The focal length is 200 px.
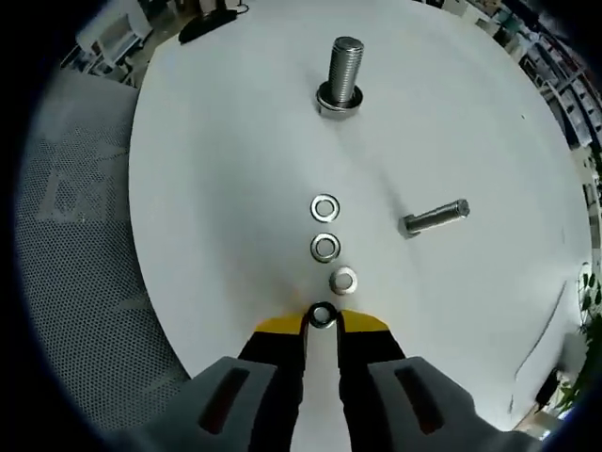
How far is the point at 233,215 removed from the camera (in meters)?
0.131

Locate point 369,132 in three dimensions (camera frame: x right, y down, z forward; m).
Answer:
(0.044, -0.074, 0.141)

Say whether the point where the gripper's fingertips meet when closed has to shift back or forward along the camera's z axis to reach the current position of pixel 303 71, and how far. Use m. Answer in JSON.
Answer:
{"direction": "forward", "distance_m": 0.024}

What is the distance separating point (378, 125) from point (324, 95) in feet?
0.164

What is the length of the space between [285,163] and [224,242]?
71 mm

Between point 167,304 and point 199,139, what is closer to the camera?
point 167,304

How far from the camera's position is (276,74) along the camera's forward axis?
0.151 metres

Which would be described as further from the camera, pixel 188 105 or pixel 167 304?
pixel 188 105

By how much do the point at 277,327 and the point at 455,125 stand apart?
0.231 metres

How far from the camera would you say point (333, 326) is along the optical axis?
0.120 metres

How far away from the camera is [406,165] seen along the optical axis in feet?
0.451

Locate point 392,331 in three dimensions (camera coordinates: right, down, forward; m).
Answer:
(0.056, 0.076, 0.120)

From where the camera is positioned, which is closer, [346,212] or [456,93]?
[346,212]

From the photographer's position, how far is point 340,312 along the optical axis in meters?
0.102

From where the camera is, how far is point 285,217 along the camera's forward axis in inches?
5.15

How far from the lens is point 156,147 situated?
0.140 meters

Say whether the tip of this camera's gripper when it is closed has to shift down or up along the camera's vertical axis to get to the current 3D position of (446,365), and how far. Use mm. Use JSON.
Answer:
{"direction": "down", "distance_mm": 69}

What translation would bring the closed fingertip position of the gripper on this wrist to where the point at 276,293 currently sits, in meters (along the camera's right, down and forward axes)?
(-0.036, -0.011, -0.004)

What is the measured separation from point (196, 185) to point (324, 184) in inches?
3.93

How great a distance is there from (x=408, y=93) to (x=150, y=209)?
0.876 ft

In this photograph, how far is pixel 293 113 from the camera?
143 mm

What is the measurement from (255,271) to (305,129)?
0.110 metres

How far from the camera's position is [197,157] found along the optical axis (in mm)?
138

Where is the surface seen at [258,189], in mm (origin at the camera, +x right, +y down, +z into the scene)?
(-39, -25, 133)

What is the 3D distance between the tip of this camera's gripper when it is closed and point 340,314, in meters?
0.030
